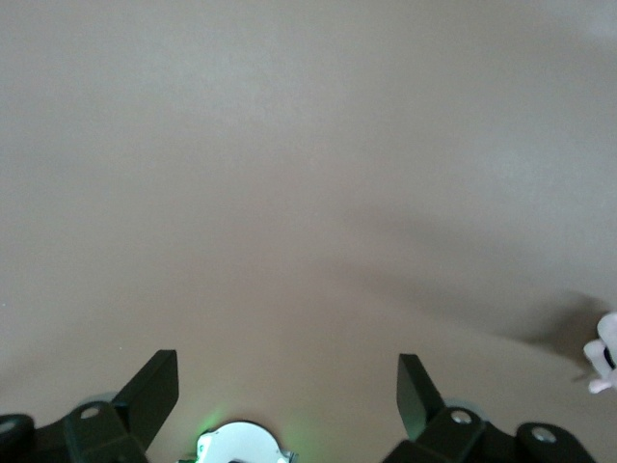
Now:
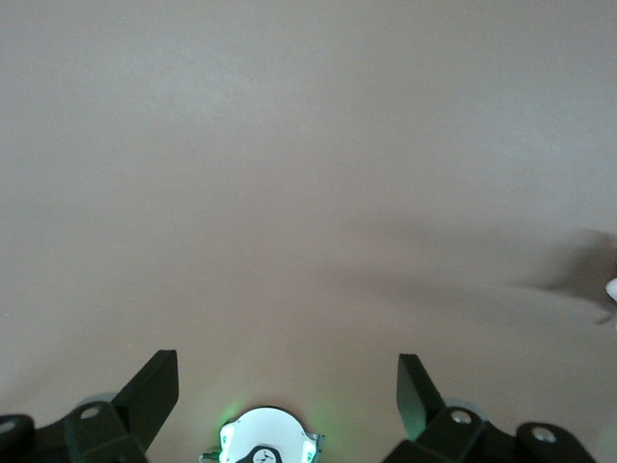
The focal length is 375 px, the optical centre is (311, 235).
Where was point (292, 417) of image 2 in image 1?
[268, 433]
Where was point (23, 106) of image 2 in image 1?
[43, 108]
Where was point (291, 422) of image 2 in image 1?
[267, 439]
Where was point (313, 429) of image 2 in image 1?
[288, 447]
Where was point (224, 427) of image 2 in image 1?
[202, 436]
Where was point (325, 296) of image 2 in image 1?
[314, 323]
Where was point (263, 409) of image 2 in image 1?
[241, 423]
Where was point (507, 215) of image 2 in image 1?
[498, 268]
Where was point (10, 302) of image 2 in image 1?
[8, 292]
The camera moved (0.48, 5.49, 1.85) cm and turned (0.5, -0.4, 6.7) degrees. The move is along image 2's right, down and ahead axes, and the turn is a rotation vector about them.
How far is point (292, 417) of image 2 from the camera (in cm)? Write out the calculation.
Same point in image 1: (268, 433)
Lens distortion: small
Without the rotation = (268, 433) rotated by (-0.5, 0.4, -6.7) degrees = (294, 441)
Shift in y = 441 − 417 = 24 px
Pixels from centre = 441 − 235 = 206 px
Depth = (focal length × move down − pixels from centre × move ahead) ÷ shift = (375 × 5.49 − 206 × 1.85) ÷ 24 = (2058.75 − 381.1) ÷ 24 = 1677.65 ÷ 24 = 69.9 cm
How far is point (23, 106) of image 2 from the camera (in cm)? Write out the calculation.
Same point in image 1: (43, 108)
Lens distortion: small
Without the rotation = (43, 108) rotated by (-0.5, 0.4, -6.7) degrees = (35, 144)
Shift in y = 144 − 106 = 38 px
Pixels from centre = 144 − 235 = -91 px
Depth = (focal length × move down − pixels from centre × move ahead) ÷ shift = (375 × 5.49 − (-91) × 1.85) ÷ 38 = (2058.75 − (-168.35)) ÷ 38 = 2227.1 ÷ 38 = 58.6 cm
